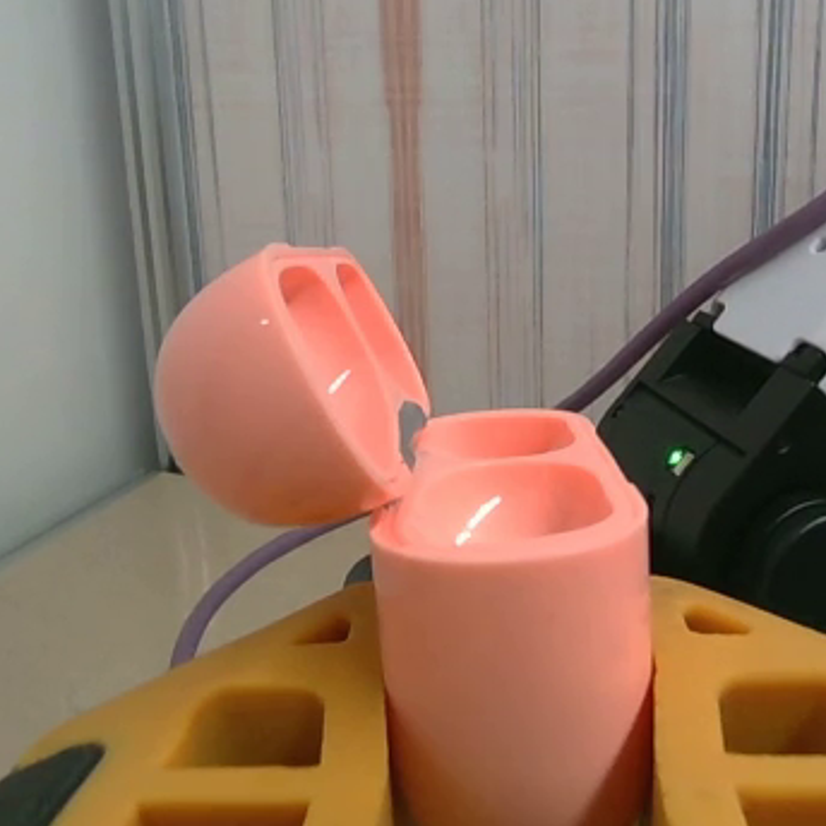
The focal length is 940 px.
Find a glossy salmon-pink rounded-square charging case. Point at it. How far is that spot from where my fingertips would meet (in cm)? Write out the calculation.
Where the fingertips would meet: at (517, 628), depth ≈ 9.4 cm
Glossy salmon-pink rounded-square charging case: at (291, 399), depth ≈ 7.1 cm
Forward = object depth − fingertip depth = 7.1 − 9.4 = -2.3 cm
Right of the fingertips ≈ -1.7 cm
Down from the fingertips ≈ -2.6 cm
Total distance = √(forward² + right² + down²) = √((-2.3)² + (-1.7)² + (-2.6)²) = 3.9 cm
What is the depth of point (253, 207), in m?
0.856
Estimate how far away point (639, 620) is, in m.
0.069
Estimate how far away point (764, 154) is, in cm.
70.0
